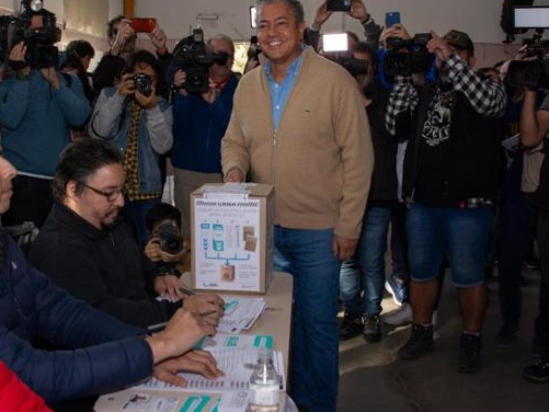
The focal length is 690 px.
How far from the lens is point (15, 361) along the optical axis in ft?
4.86

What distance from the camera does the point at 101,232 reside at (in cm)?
217

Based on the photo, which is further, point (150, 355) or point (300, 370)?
point (300, 370)

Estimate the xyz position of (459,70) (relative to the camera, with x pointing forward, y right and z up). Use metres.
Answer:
(3.11, 0.83, 0.60)

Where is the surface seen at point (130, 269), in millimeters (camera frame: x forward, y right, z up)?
(2360, -492, -216)

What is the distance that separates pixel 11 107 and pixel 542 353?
9.53ft

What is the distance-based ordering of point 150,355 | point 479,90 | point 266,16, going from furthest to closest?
1. point 479,90
2. point 266,16
3. point 150,355

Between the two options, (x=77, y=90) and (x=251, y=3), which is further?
(x=251, y=3)

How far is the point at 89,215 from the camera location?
2156 mm

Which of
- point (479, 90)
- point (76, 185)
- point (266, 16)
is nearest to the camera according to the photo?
point (76, 185)

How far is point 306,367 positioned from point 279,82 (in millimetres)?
1118

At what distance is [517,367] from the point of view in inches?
139

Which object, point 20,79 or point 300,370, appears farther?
point 20,79

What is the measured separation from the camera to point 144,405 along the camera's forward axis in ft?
4.92

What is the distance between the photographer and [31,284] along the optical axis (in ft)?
5.79

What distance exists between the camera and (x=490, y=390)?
10.7 ft

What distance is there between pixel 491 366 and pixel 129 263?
2089 millimetres

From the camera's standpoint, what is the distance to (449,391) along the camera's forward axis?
128 inches

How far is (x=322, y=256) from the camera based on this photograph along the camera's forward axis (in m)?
2.64

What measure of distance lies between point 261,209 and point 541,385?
187cm

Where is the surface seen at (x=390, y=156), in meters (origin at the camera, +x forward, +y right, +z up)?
(3.75, 0.63, 0.27)

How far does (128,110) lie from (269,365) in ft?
8.48

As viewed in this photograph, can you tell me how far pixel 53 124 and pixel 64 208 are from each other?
170 cm
